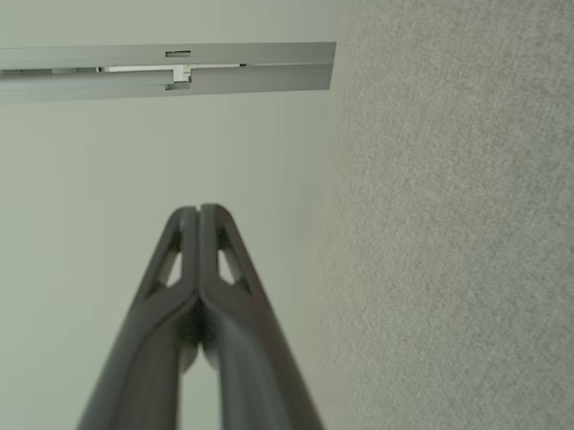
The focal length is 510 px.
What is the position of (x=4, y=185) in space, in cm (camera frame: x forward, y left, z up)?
(74.3, 45.0, 4.4)

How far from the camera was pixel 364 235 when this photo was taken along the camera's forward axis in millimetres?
349

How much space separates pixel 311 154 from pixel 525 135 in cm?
63.2

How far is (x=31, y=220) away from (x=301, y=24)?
535mm

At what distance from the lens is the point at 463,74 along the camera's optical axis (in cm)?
23.1

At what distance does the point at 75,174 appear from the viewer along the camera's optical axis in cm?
76.1

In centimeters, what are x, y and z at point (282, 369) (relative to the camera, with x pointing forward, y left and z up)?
(6.9, 0.1, -2.0)

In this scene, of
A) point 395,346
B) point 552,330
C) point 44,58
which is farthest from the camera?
point 44,58

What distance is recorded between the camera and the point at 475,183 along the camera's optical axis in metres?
0.230

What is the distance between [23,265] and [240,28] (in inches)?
22.21

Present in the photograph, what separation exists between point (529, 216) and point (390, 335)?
0.456 ft

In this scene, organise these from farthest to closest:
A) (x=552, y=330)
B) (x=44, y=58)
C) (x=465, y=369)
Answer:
(x=44, y=58) → (x=465, y=369) → (x=552, y=330)

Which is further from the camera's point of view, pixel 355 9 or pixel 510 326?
pixel 355 9

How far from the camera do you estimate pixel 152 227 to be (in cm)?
85.1

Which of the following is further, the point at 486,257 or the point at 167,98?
the point at 167,98

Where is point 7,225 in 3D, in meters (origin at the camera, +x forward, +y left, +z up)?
(0.790, 0.470, -0.021)

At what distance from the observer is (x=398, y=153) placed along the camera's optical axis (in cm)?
29.3

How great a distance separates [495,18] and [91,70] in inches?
23.41

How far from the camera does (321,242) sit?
1.500 feet

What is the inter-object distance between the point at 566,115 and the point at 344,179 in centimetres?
20.9

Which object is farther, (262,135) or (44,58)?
(262,135)

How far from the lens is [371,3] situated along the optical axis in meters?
0.322

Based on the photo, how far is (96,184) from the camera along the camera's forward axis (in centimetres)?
78.2
